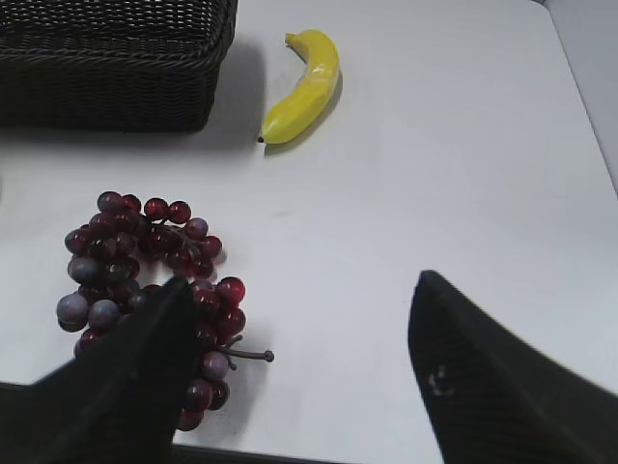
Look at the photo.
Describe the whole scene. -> A white tabletop is seen from above, with two black gripper fingers reaching in from the bottom edge. Dark red grapes lie on the left, partly hidden by the left finger, and a yellow banana lies near the top. A dark woven basket sits in the top left corner, and the right side of the table is mostly empty.
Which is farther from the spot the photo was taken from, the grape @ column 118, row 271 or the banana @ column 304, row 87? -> The banana
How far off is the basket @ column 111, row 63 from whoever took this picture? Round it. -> About 14 inches
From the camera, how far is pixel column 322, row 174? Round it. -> About 17 inches
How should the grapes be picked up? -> Grip them gently, by the stem if possible, so that none get crushed or pulled off.
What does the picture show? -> A white table holds a yellow banana, a bunch of dark red grapes and a dark woven basket, with black gripper fingers in the foreground.
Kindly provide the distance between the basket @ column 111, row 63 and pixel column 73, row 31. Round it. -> About 9 inches
